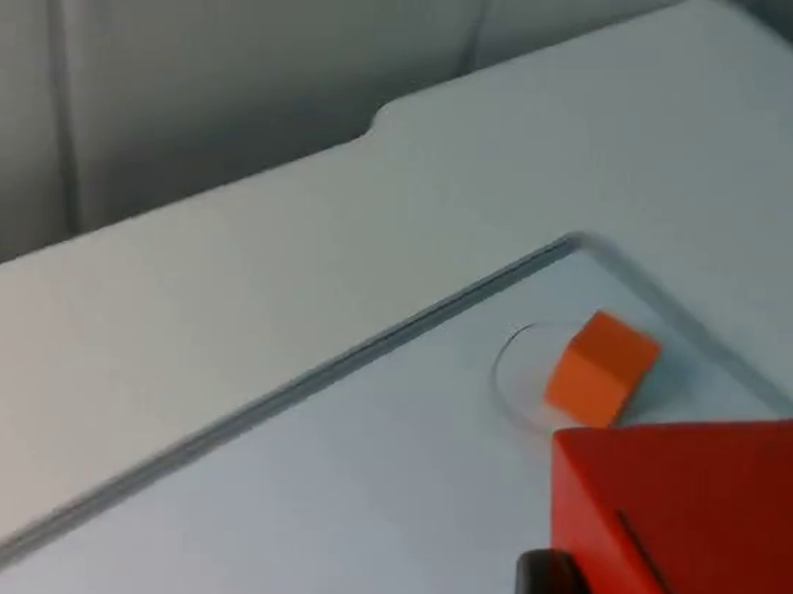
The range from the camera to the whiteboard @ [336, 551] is 511 millimeters.
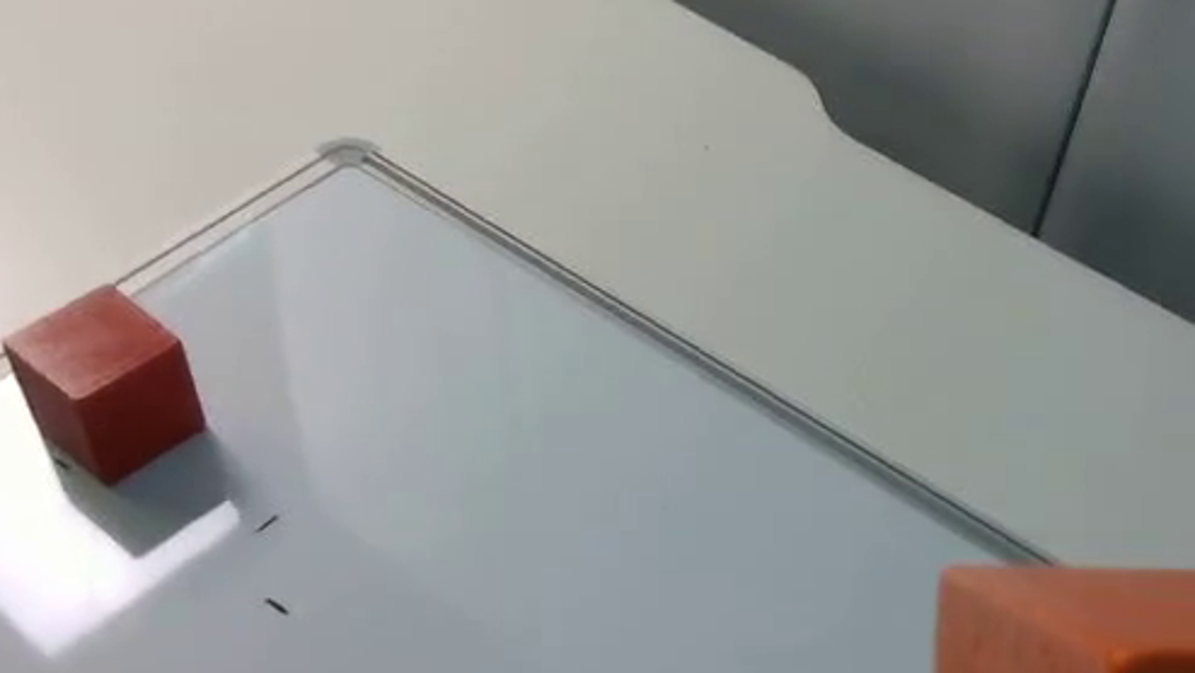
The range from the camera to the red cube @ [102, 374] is 571 millimeters.
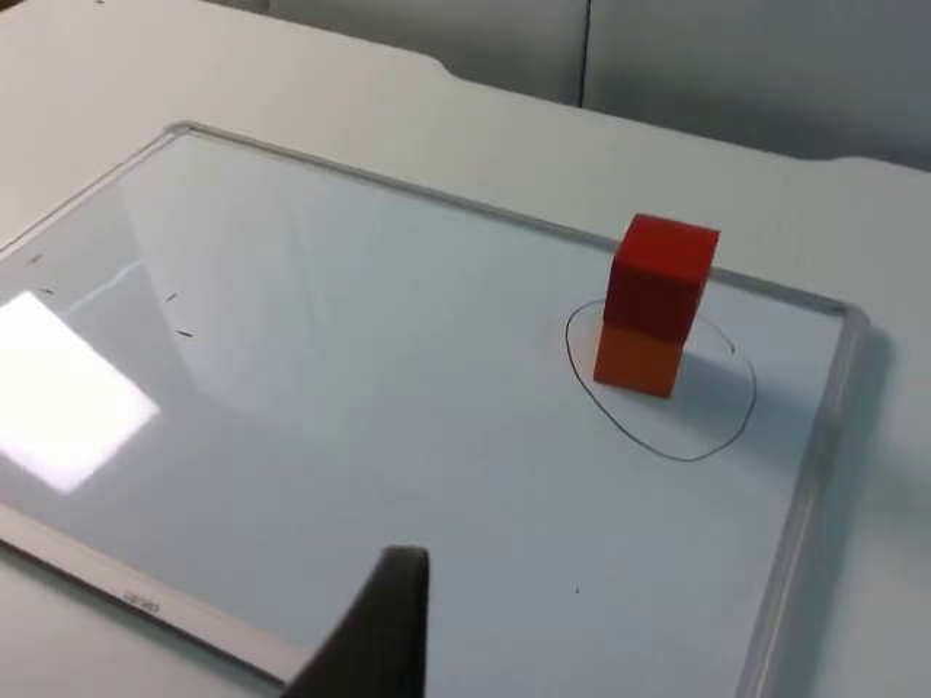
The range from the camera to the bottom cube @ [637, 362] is 533 millimeters.
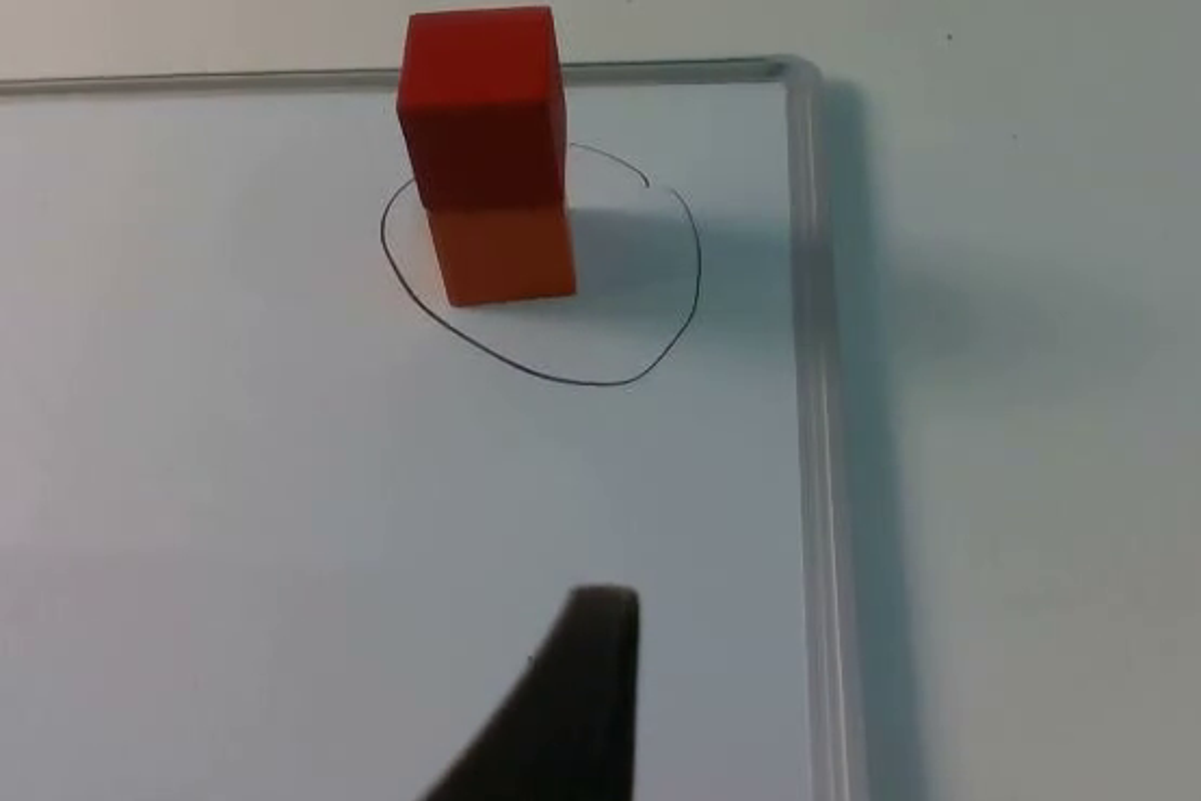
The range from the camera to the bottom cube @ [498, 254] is 482 millimeters.
